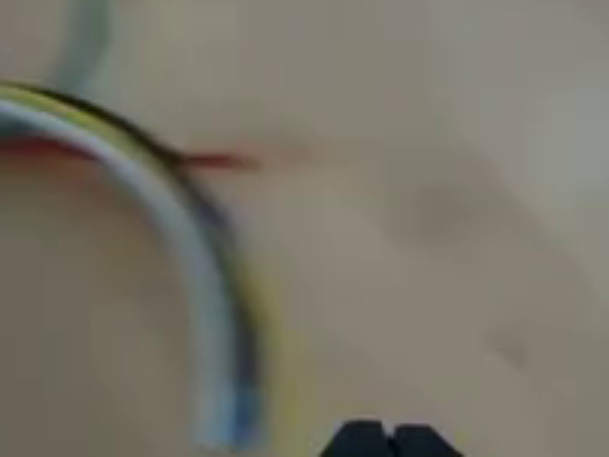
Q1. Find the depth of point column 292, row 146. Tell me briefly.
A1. Close to 31.3 cm.

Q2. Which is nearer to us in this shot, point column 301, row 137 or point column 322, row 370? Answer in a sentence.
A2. The closer one is point column 322, row 370.

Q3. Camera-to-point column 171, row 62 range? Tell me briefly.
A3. Estimated at 33.4 cm.

